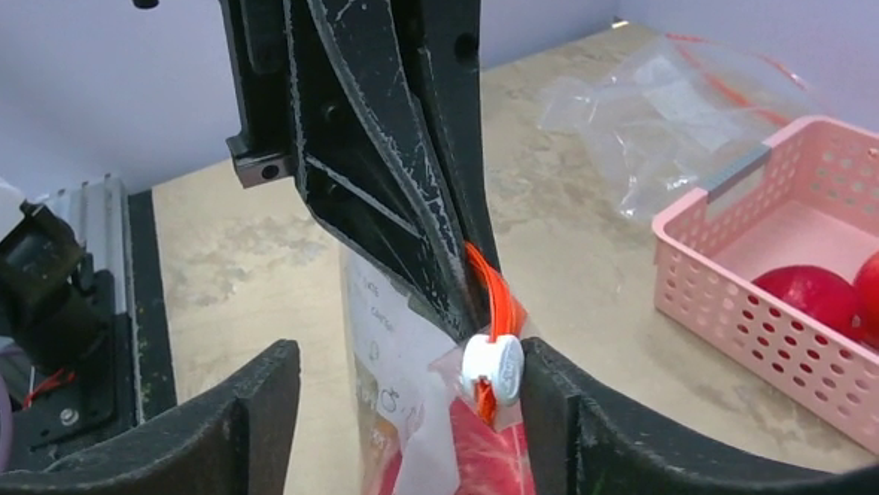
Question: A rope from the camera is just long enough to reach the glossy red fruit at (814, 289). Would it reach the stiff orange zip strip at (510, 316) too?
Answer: Yes.

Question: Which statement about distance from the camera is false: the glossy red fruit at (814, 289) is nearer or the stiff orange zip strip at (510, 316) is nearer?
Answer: The glossy red fruit is nearer.

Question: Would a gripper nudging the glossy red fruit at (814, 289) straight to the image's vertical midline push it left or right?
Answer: Left.

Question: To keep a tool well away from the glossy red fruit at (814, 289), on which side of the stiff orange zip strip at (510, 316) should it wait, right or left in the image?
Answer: Left.

